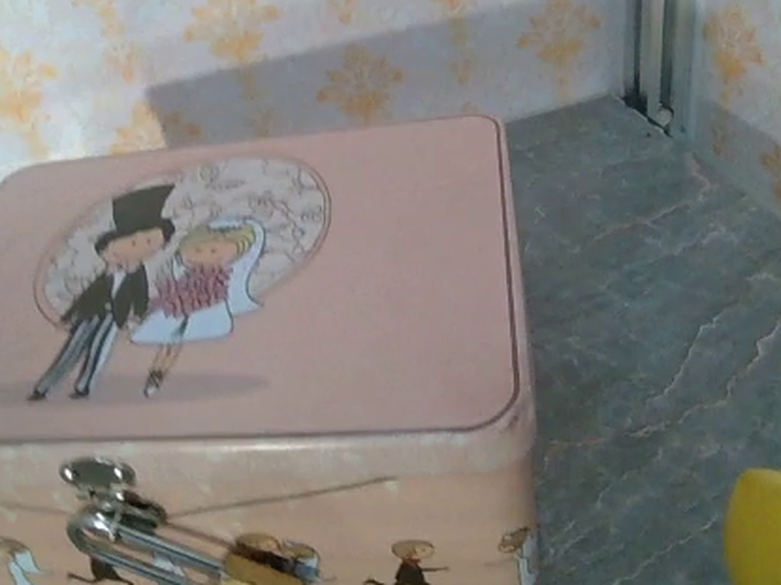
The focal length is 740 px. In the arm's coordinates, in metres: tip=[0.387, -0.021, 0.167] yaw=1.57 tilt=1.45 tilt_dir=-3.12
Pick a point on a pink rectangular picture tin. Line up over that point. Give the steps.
Pink rectangular picture tin: at (277, 328)
Spot straight below the gripper: below the picture
Gap right in the picture ≈ -0.038 m
Gap up in the picture ≈ 0.117 m
Picture right, in the arm's axes = (cos(yaw), sin(yaw)) = (cos(1.57), sin(1.57)) = (0.001, 1.000)
Picture up, in the arm's axes = (-sin(yaw), cos(yaw)) = (-1.000, 0.001)
Move = gap right × picture right + gap up × picture up = -0.038 × (0.001, 1.000) + 0.117 × (-1.000, 0.001) = (-0.117, -0.038) m
Goal = tip + move = (0.387, -0.021) + (-0.117, -0.038) = (0.270, -0.059) m
Distance to move = √((-0.117)² + (-0.038)²) = 0.123 m
Lined up already (within 0.02 m)? 0.123 ≥ 0.02, so no
